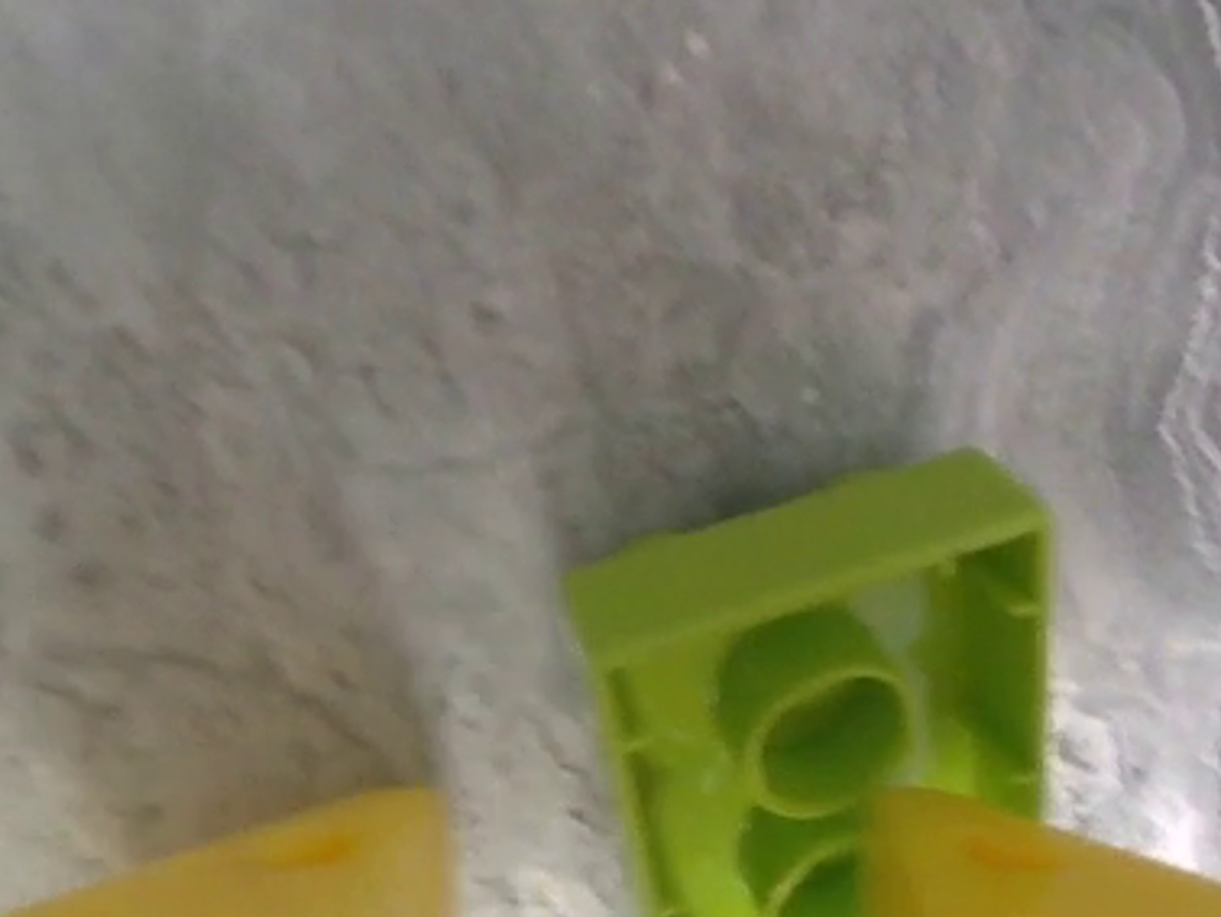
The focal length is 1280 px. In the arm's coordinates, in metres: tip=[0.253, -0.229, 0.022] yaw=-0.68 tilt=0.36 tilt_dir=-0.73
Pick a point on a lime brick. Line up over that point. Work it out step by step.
Lime brick: pixel (817, 704)
Going straight down, the gripper lands at: (655, 859)
Offset right in the image ≈ 0.013 m
Offset up in the image ≈ 0.011 m
Image right, in the arm's axes = (cos(yaw), sin(yaw)) = (cos(-0.68), sin(-0.68)) = (0.778, -0.629)
Image up, in the arm's axes = (-sin(yaw), cos(yaw)) = (0.629, 0.778)
Move = offset right × image right + offset up × image up = 0.013 × (0.778, -0.629) + 0.011 × (0.629, 0.778) = (0.017, 0.000) m
New position = tip + move = (0.253, -0.229) + (0.017, 0.000) = (0.270, -0.229) m
Distance to move = √(0.017² + 0.000²) = 0.017 m
Lined up to begin with (within 0.02 m)? 0.017 < 0.02, so yes
